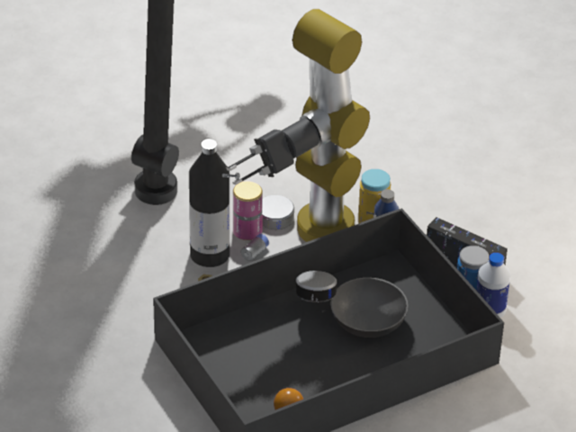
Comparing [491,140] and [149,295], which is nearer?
[149,295]

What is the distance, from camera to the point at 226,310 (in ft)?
14.374

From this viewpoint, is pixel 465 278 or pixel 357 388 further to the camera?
pixel 465 278

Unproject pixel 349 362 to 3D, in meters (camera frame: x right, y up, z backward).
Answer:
(0.128, -0.303, -4.286)

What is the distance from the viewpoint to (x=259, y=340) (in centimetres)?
432.8

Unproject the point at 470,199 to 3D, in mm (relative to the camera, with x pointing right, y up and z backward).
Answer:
(413, 38, -4684)

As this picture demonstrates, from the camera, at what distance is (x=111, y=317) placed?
4376 millimetres

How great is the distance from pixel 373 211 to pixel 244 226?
0.941 feet

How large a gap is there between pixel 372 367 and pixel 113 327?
0.552m

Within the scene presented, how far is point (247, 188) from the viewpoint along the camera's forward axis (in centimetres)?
451.0

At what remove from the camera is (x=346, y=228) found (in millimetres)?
4422

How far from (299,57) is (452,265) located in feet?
3.072

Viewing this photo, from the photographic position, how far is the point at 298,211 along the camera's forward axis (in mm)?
4640

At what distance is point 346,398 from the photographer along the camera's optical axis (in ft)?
13.463

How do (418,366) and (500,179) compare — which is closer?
(418,366)

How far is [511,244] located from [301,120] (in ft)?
1.981

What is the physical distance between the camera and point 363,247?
4.482 meters
